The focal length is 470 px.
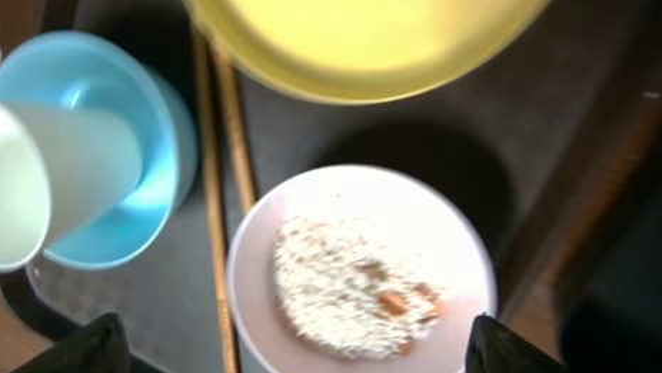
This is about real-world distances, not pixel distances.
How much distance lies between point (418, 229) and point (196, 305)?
0.485 ft

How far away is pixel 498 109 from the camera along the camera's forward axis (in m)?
0.230

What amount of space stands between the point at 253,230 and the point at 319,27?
10.8cm

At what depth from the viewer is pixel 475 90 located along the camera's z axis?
0.230 metres

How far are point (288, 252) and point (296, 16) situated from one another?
4.80 inches

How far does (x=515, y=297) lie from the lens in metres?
0.244

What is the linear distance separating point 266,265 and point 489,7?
164mm

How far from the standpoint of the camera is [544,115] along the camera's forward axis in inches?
8.92

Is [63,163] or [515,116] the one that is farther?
[515,116]

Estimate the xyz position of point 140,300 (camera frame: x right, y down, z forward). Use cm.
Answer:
(-12.3, 7.4, 29.1)

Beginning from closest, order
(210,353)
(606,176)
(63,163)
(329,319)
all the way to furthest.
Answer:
(63,163)
(606,176)
(329,319)
(210,353)

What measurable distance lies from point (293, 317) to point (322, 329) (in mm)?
16

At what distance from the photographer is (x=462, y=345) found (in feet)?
0.755

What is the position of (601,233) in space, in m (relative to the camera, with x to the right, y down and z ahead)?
(0.128, 0.022, 0.231)

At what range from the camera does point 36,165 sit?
180 millimetres

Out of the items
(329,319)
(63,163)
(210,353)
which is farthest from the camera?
(210,353)

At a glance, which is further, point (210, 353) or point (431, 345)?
point (210, 353)

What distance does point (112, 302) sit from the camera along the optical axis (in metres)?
0.296

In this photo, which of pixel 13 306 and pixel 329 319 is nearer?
pixel 329 319

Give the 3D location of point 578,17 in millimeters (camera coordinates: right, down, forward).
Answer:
(110, -75, 215)

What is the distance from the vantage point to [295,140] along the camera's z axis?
25.1 centimetres

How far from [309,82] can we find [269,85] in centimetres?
2.6

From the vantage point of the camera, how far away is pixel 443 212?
20.5 centimetres
